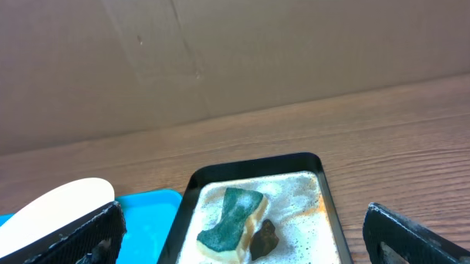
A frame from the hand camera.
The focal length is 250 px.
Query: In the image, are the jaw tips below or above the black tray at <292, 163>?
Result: below
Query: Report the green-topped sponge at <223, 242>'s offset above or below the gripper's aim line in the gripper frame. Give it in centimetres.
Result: 15.1cm down
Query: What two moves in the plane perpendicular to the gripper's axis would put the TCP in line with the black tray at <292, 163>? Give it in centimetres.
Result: 7.1cm to the right / 13.2cm down
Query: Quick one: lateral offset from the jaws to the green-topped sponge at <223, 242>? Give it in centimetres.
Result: 2.1cm to the left
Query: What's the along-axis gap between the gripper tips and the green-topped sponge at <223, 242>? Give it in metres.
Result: 0.116m
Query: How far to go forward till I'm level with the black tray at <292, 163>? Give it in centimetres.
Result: 23.7cm
